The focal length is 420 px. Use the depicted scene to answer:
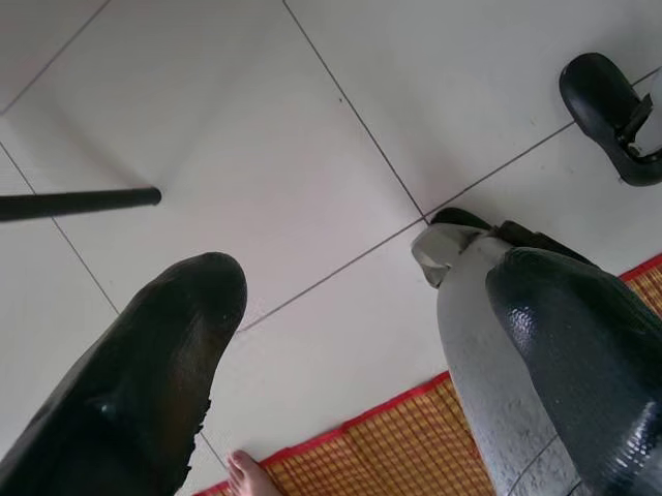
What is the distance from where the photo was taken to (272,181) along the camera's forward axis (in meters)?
0.67

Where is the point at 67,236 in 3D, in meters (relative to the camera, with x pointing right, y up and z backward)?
(-0.493, 0.019, -0.774)

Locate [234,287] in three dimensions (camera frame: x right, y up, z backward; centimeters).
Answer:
(-2.2, -0.9, -9.4)

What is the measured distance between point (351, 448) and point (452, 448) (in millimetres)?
170

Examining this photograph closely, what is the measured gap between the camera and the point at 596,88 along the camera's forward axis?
21.08 inches

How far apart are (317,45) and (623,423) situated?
642mm

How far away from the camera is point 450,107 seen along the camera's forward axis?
593 millimetres

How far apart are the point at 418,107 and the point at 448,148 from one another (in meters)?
0.07

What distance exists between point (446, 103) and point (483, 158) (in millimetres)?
94

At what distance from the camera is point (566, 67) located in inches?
21.54

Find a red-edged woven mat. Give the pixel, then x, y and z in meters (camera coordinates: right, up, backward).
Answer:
(402,443), at (0.115, -0.330, -0.700)

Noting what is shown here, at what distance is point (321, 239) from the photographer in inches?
26.21

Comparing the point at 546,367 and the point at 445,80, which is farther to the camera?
the point at 445,80

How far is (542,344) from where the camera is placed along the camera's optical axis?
0.262 ft

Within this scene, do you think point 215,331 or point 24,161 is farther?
point 24,161

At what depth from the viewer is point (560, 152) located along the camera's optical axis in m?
0.57

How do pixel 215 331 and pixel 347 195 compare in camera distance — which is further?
pixel 347 195

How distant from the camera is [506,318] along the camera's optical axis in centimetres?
9.4
